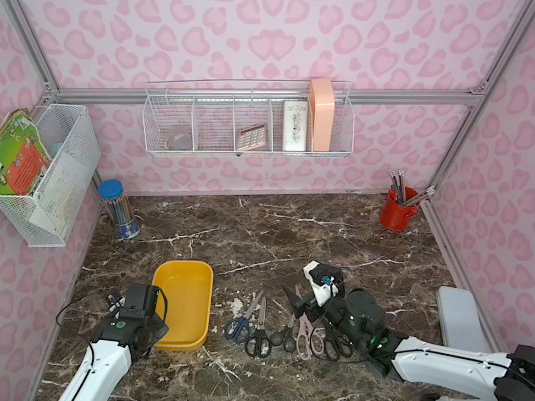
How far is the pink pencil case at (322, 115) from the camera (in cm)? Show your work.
Actual span ≈ 18.6 cm
Edge pixels: (322, 78), (322, 152)
Apparent span = 152 − 78 = 74 px
Focal length ≈ 340 px
Distance from the camera = focal length × actual span ÷ apparent span = 340 × 18.6 ÷ 74 = 85.5 cm
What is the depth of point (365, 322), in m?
0.620
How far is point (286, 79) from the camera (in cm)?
96.1
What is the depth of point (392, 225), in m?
1.143
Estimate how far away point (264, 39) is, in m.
0.884
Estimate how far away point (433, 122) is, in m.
1.064
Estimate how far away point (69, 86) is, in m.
0.956
